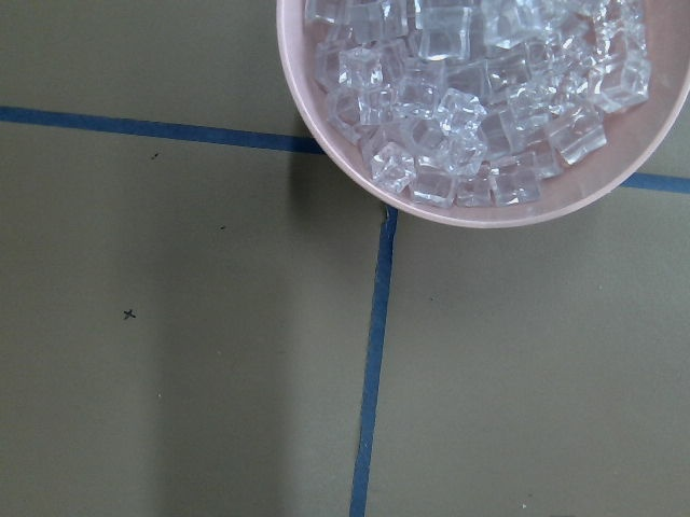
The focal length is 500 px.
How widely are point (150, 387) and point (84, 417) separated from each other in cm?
5.0

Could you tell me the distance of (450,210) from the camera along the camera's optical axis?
0.261 m

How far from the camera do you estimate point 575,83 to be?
10.60 inches

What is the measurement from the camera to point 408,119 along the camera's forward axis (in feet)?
0.893

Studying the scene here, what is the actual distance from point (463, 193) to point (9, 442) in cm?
34.3

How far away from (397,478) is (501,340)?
4.66 inches

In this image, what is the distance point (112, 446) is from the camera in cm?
34.0

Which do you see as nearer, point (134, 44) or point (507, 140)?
point (507, 140)

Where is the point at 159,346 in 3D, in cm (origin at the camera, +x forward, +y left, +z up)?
(33.8, 12.7, -6.1)

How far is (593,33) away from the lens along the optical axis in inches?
10.61

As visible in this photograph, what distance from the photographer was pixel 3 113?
0.331 meters

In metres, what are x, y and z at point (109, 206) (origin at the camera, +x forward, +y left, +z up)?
(0.334, 0.159, 0.034)

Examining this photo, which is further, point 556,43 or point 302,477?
point 302,477

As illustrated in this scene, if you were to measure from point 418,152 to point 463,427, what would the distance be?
19.0 cm

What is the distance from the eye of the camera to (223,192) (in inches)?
13.14

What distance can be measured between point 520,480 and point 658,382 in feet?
0.379

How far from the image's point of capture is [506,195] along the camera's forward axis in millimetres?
275

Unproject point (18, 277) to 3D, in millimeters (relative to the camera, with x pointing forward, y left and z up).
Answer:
(336, 221, -14)

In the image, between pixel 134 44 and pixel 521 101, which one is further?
pixel 134 44

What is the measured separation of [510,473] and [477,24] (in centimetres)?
28.6

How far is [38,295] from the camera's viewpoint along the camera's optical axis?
336mm
